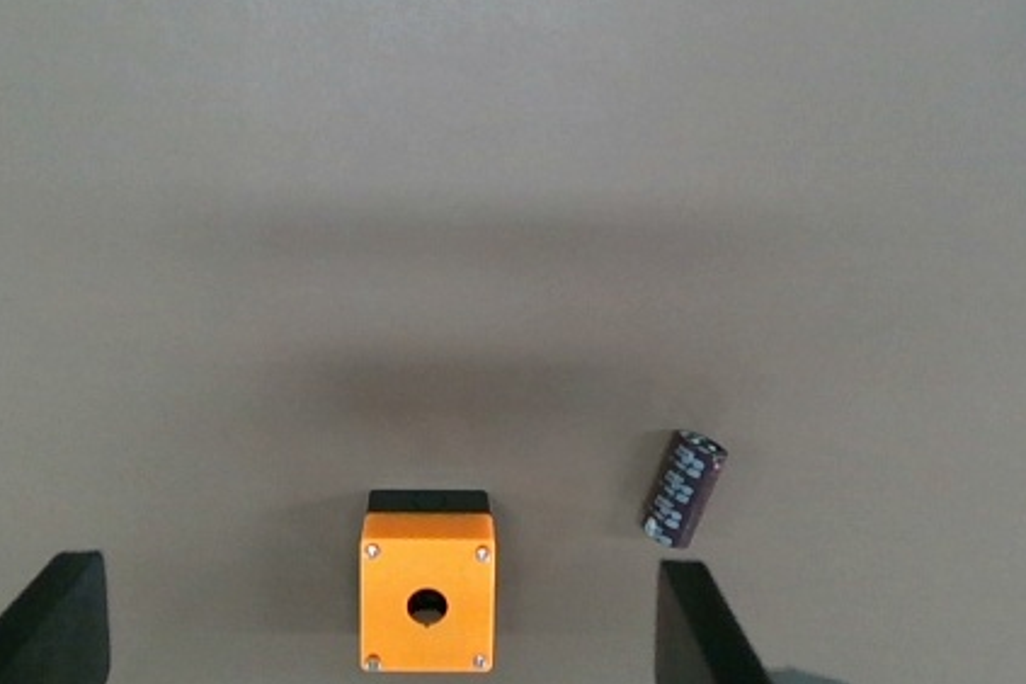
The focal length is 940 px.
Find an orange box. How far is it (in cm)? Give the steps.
Position in the image: (428, 551)
Edges: (425, 669), (429, 492)
Apparent size = √((429 - 425)² + (669 - 492)²) = 177 px
Real size ≈ 9.5 cm
Depth = focal length × real size / apparent size = 940 × 9.5 / 177 = 50.5 cm
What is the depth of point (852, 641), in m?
0.58
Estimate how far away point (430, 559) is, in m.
0.50
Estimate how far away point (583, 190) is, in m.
0.53
